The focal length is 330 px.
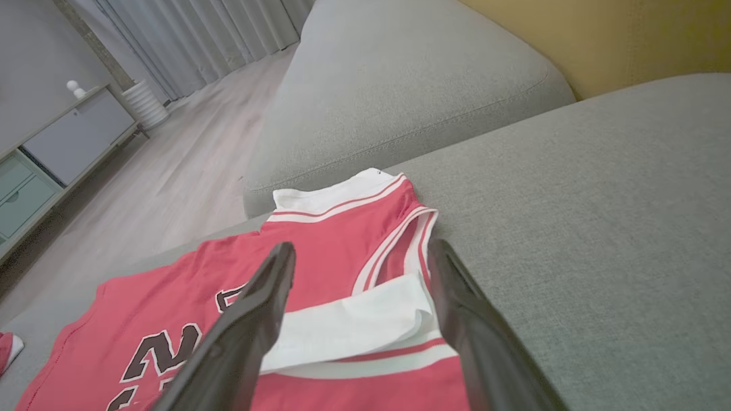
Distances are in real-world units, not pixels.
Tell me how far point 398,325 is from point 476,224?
0.107 metres

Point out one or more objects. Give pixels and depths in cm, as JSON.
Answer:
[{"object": "yellow backrest", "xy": [598, 9], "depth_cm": 42.0}]

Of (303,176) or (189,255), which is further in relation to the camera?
(303,176)

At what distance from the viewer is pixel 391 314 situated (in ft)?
0.659

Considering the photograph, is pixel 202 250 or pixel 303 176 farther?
pixel 303 176

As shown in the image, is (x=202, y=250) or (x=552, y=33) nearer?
(x=202, y=250)

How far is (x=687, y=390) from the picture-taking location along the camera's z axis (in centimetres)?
14.0

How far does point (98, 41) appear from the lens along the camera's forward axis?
9.003 feet

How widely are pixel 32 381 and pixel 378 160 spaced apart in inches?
19.15

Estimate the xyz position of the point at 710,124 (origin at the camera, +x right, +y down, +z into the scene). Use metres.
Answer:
(0.268, -0.063, 0.256)

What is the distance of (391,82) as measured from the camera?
0.578m

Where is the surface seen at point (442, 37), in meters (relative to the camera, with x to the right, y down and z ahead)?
(0.147, -0.322, 0.655)

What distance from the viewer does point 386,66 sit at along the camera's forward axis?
2.085ft

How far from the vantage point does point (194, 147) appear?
2.082 meters

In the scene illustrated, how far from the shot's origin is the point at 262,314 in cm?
7.9

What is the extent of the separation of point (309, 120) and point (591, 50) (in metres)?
0.433

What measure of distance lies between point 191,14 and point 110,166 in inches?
64.98

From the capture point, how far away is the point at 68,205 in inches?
87.57
